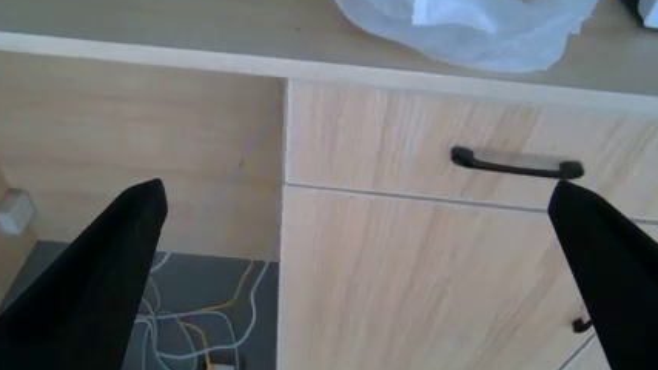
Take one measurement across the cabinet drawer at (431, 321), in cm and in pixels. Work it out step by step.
True size ≈ 44.3 cm
Opposite edges: (279, 308), (586, 336)
Apparent size = √((586 - 279)² + (336 - 308)²) = 308 px
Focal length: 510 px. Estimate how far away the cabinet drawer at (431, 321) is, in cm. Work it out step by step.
Depth = focal length · true size / apparent size = 510 · 44.3 / 308 = 73.4 cm
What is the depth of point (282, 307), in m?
0.716
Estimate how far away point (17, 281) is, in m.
1.322
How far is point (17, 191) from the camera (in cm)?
122.6
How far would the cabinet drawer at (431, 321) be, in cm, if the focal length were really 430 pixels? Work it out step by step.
Depth = focal length · true size / apparent size = 430 · 44.3 / 308 = 61.8 cm
